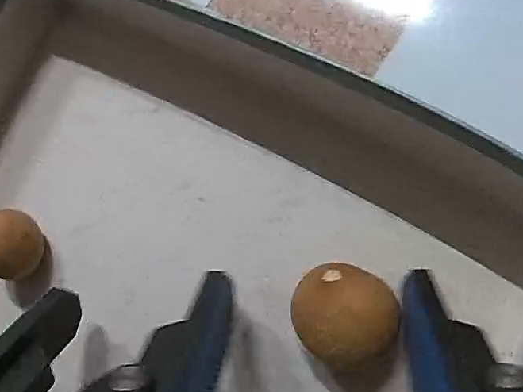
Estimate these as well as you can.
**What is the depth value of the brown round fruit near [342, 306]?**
0.108 m

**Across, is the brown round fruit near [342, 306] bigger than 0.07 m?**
nope

